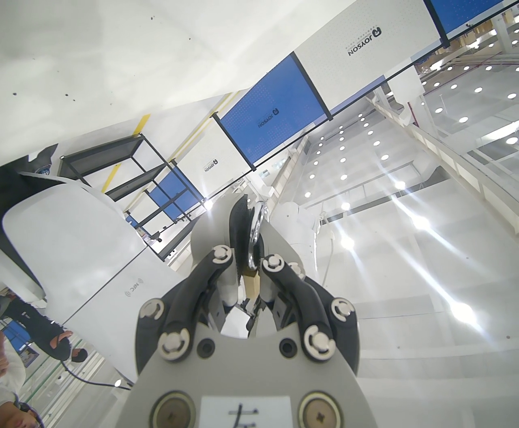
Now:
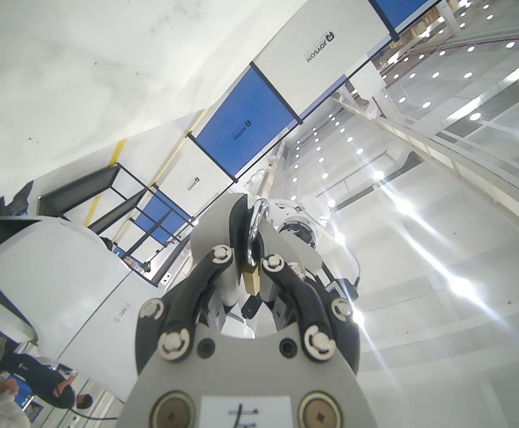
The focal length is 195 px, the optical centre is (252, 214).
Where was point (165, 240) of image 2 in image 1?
[176, 217]
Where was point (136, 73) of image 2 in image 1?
[190, 38]
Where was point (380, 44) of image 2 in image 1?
[427, 48]
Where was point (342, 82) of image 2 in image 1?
[380, 83]
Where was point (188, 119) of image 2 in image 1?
[216, 99]
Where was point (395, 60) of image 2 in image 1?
[437, 68]
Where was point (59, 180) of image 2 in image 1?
[83, 144]
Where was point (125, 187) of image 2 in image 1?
[146, 159]
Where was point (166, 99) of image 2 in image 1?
[210, 73]
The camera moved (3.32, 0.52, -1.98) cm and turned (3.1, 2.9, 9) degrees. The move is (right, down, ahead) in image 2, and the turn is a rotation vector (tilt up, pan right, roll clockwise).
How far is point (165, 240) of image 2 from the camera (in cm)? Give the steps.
Same point in image 1: (176, 217)
Lens distortion: small
Without the rotation = (176, 217) rotated by (-3.1, -2.9, -9) degrees = (166, 241)
Disparity in x = 166 - 165 = 1 px, too small to triangulate
Depth by eye ≈ 523.6 cm
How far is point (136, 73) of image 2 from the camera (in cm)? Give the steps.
Same point in image 1: (190, 38)
Lens distortion: too large to triangulate
Depth by eye ≈ 21.1 cm
